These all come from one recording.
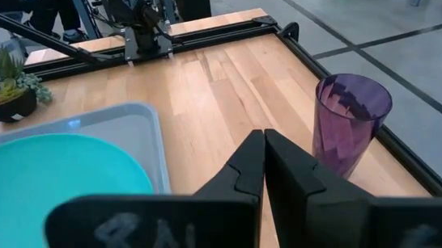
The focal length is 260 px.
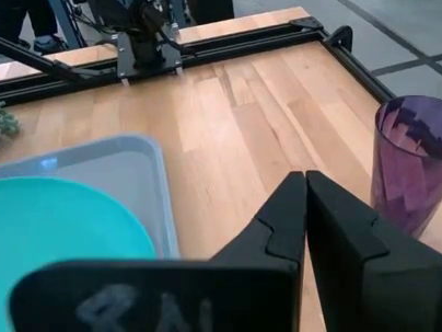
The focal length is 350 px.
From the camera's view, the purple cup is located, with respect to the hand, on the right.
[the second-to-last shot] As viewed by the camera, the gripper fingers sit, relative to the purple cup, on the left.
